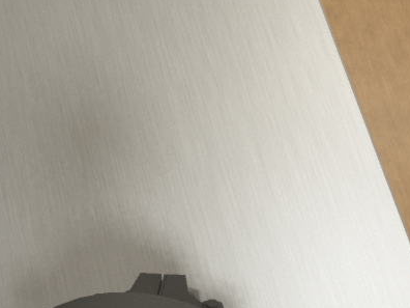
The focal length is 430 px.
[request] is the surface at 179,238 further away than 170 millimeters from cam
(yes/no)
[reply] yes
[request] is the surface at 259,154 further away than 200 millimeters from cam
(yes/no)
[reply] yes
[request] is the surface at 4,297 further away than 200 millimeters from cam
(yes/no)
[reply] yes
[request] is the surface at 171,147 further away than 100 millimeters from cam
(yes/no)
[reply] yes
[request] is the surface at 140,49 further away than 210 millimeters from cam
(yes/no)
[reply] yes
